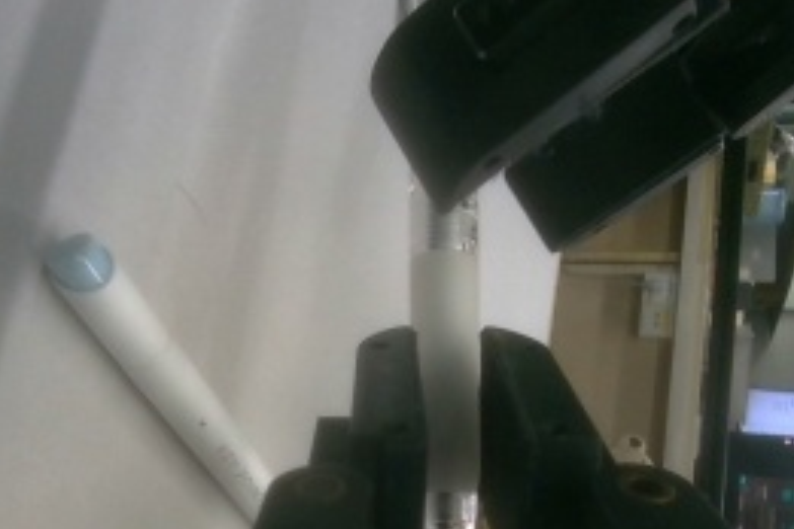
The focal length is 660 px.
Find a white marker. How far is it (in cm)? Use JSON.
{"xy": [95, 287], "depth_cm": 13.0}
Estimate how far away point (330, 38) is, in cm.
21.9
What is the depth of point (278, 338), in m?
0.20
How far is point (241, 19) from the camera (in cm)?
18.0
